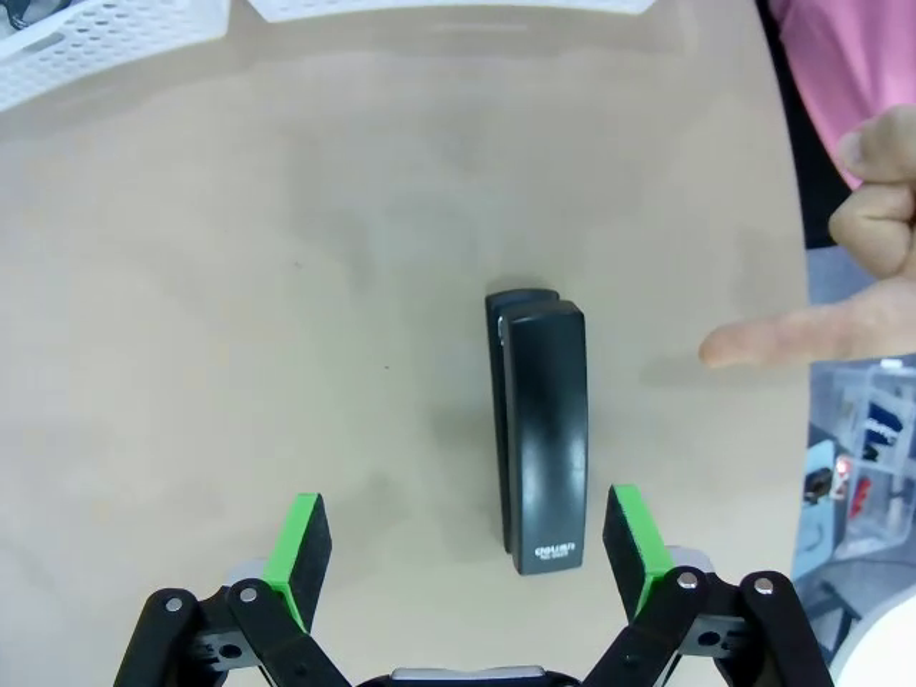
the black stapler at 536,329 longest dimension = 11.8cm
